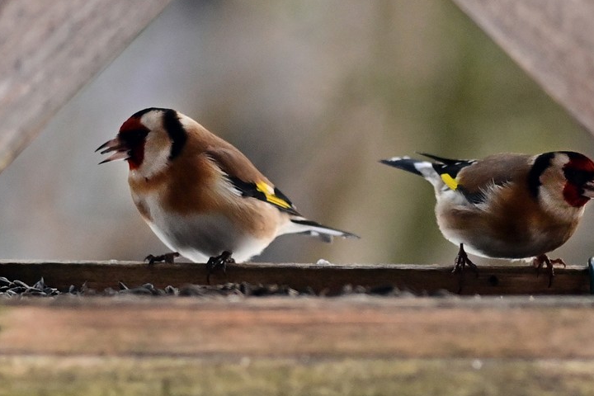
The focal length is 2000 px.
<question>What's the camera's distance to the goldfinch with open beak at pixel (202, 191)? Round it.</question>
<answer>90 centimetres</answer>
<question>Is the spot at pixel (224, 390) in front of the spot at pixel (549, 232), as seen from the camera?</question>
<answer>Yes</answer>
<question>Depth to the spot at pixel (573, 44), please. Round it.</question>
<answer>57 centimetres</answer>
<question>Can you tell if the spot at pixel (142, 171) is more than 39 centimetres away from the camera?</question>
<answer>Yes</answer>
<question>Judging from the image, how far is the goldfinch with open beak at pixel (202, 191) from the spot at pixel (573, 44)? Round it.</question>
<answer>35 centimetres</answer>
